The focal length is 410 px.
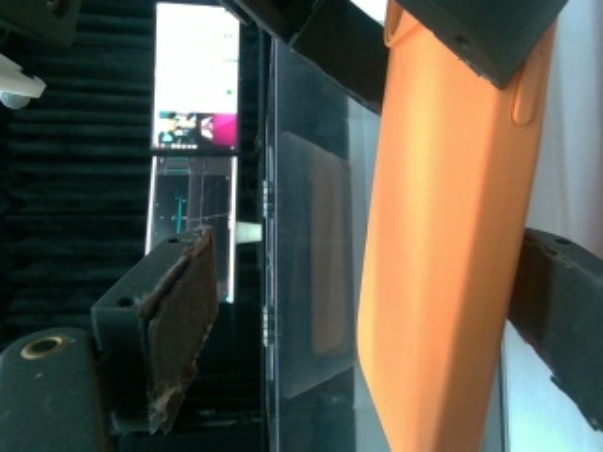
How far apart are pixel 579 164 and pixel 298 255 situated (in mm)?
107

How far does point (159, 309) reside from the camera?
7.3 centimetres

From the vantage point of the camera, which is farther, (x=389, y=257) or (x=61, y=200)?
(x=61, y=200)

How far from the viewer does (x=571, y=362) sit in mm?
71

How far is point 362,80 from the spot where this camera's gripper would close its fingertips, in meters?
0.061

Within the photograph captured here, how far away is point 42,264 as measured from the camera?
1.870 meters

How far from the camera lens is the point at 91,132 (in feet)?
6.309

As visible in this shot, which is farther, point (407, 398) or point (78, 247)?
point (78, 247)

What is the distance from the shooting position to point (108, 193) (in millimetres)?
1904

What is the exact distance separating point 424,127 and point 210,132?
5.461 ft

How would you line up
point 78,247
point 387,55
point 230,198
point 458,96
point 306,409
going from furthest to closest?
point 78,247
point 230,198
point 306,409
point 387,55
point 458,96

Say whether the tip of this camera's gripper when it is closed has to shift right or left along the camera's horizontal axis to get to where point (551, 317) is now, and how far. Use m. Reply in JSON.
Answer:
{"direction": "right", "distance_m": 0.033}

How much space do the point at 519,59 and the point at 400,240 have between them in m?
0.041

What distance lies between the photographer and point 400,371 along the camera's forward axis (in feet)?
0.267

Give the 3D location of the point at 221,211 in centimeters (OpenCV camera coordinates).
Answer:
(-31.1, -5.6, 162.6)

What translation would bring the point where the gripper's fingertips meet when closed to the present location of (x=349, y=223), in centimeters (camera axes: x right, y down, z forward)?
(0.4, -0.9, 5.8)

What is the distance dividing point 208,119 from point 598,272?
1.703 metres

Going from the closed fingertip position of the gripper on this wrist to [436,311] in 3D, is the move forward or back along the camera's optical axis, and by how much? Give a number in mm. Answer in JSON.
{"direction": "back", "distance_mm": 45}

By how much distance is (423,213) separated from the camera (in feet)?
0.245

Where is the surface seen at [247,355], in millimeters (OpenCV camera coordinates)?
(-212, 516, 1649)

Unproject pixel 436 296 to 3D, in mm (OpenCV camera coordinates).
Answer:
(23, 12, 68)

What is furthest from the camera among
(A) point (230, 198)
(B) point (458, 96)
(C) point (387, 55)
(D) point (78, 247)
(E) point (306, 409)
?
(D) point (78, 247)

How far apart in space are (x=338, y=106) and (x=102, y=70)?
211.4cm

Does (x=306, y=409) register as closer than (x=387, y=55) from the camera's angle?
No

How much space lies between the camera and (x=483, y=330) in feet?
0.210

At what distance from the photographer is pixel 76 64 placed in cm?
194.4

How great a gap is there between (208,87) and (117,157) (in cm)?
57.8
